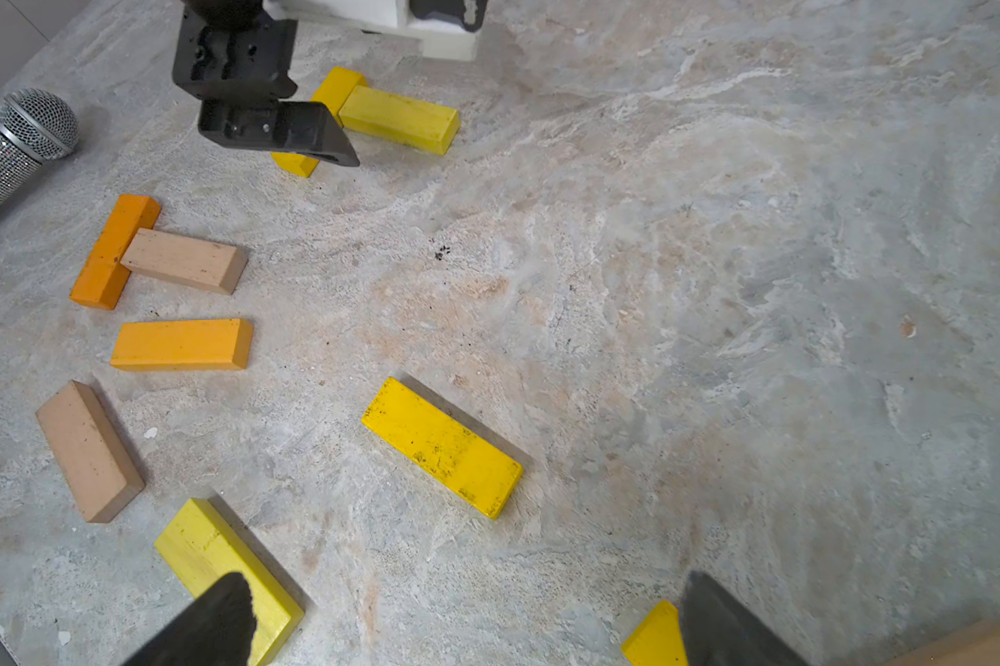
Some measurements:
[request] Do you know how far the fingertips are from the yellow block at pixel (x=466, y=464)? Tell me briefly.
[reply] Around 15 centimetres, I'd say.
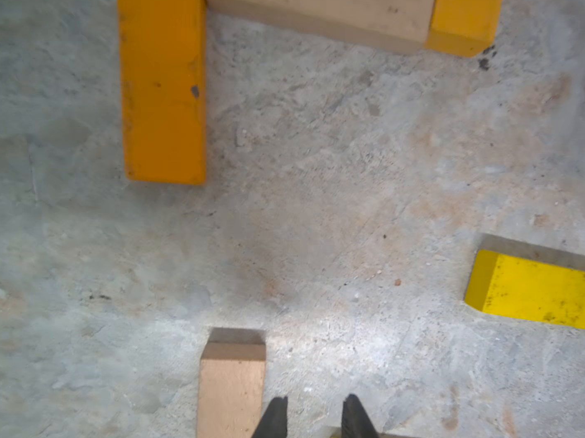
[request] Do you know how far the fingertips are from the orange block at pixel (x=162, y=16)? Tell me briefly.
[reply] Around 14 centimetres, I'd say.
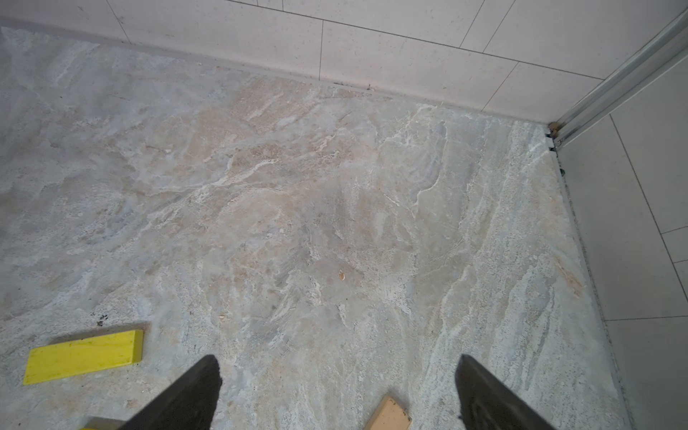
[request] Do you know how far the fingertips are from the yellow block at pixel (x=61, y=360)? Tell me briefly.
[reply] Around 30 centimetres, I'd say.
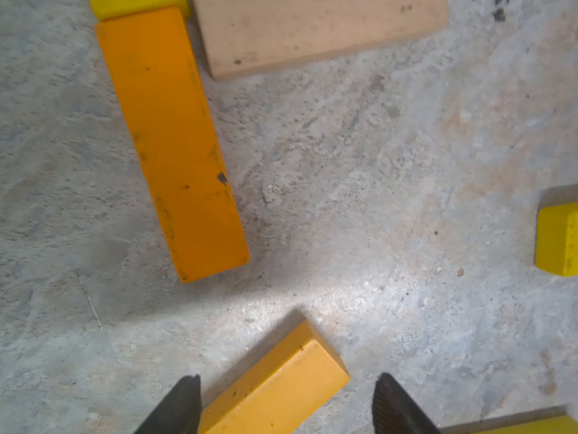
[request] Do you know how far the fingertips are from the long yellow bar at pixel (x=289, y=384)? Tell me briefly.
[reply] Around 4 centimetres, I'd say.
